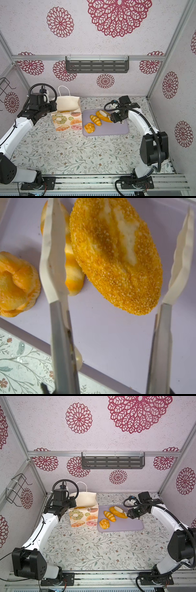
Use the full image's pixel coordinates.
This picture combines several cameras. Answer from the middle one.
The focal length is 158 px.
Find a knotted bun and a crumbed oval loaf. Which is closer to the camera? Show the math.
Knotted bun: pixel (4, 284), depth ≈ 20.3 cm
Crumbed oval loaf: pixel (114, 250), depth ≈ 16.8 cm
Comparison: 16.8 < 20.3
Closer: crumbed oval loaf
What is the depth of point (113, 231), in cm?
17.0
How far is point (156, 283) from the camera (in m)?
0.186
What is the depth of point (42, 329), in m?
0.250
